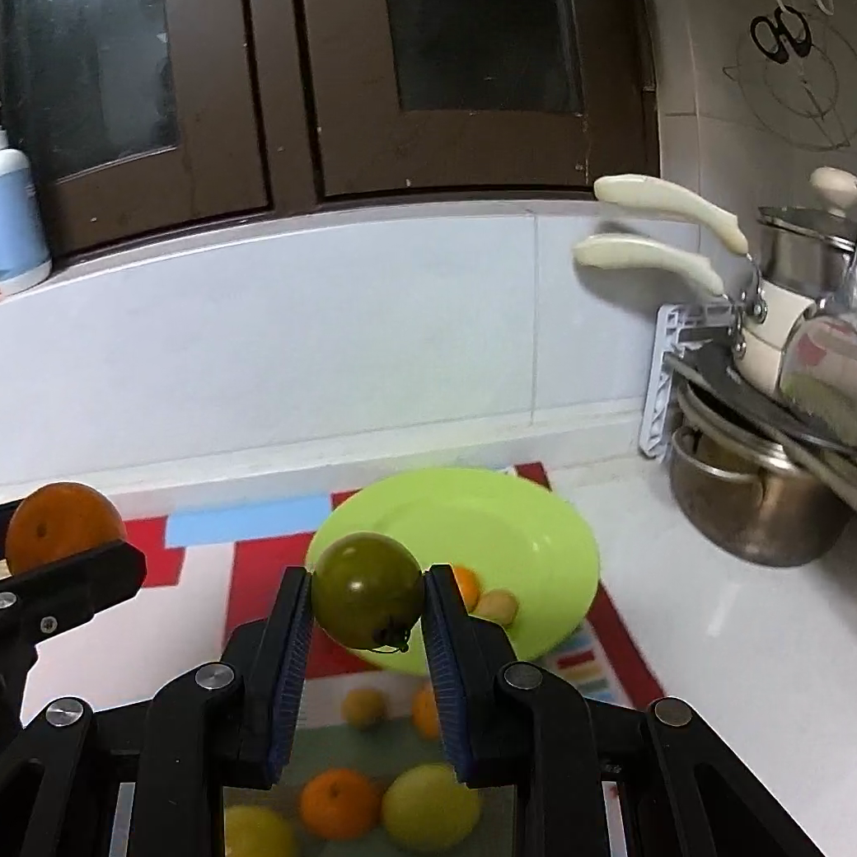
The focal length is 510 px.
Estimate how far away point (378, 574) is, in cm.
10.8
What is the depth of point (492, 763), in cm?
6.3
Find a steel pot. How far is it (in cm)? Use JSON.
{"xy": [737, 484], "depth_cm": 32.0}
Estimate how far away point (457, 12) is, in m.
0.340
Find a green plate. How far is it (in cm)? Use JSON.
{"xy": [522, 536], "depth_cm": 39.6}
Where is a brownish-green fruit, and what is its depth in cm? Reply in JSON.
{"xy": [366, 596], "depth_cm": 10.7}
